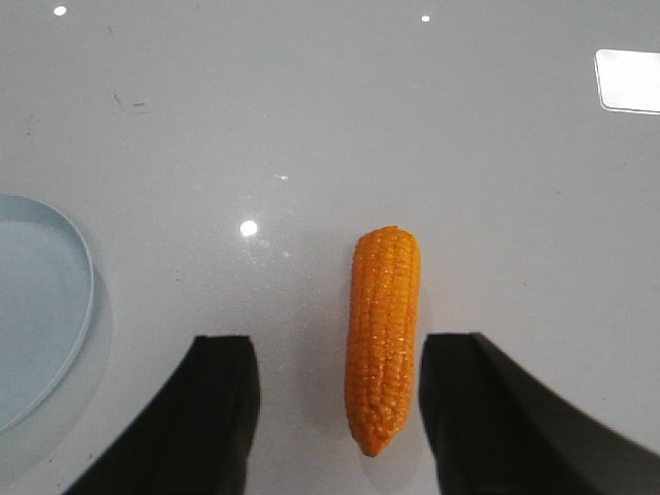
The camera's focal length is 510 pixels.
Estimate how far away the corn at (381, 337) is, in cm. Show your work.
Physical size ~ 13.4 cm
Endpoints: (374, 456), (388, 227)
Size in pixels = sqrt((388 - 374)**2 + (456 - 227)**2) = 229 px
Depth = focal length * physical size / size in pixels = 510 * 13.4 / 229 = 29.8 cm
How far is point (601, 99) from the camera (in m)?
0.429
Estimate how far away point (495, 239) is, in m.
0.364
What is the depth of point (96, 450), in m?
0.302
